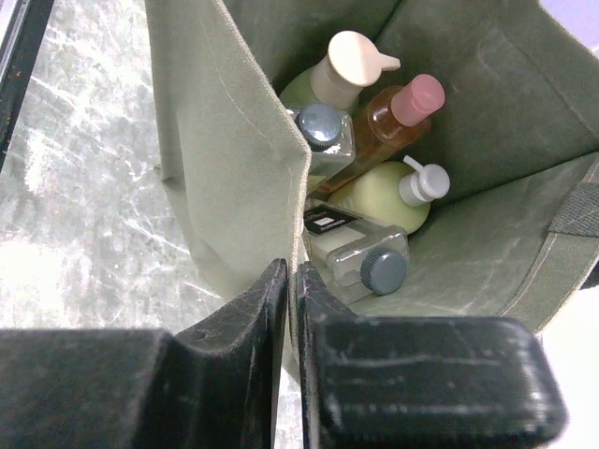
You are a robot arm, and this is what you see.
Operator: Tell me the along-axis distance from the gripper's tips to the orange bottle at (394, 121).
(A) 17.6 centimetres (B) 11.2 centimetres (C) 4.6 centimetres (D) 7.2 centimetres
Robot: (A) 17.6 centimetres
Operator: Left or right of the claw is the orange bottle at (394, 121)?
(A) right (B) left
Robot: (A) right
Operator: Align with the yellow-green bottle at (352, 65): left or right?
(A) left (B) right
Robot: (B) right
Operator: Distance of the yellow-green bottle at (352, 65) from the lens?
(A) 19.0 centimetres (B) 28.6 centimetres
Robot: (B) 28.6 centimetres
